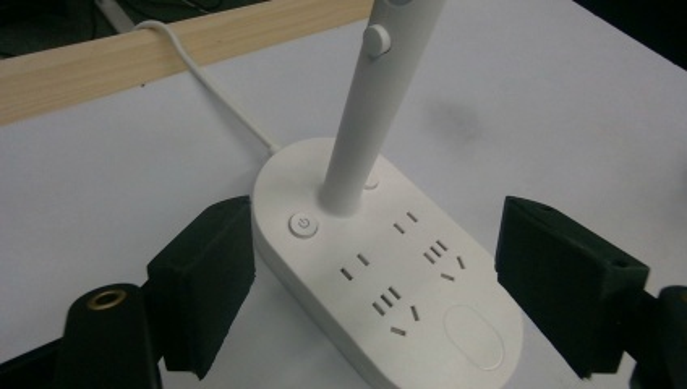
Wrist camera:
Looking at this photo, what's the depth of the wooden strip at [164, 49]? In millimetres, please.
Roughly 317 mm.
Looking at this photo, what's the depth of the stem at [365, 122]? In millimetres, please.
Roughly 145 mm.
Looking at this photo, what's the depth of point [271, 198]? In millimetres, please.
Roughly 203 mm.
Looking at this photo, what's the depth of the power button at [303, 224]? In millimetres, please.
Roughly 195 mm.
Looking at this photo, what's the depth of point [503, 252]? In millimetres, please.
Roughly 96 mm.
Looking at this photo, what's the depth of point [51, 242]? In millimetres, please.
Roughly 195 mm.
